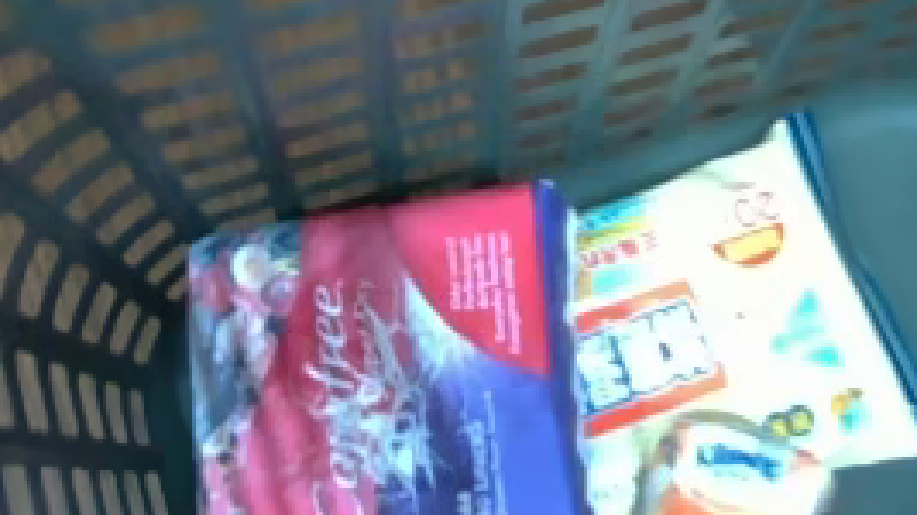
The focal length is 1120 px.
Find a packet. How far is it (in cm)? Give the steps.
Location: (393, 478)
Edges: (196, 433), (572, 393)
Size in pixels = √((572 - 196)² + (433 - 393)²) = 378 px
Actual size ≈ 11.9 cm
Depth = focal length × actual size / size in pixels = 1120 × 11.9 / 378 = 35.3 cm
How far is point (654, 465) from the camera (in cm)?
38.3
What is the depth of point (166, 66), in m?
0.278
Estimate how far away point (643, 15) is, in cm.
33.6
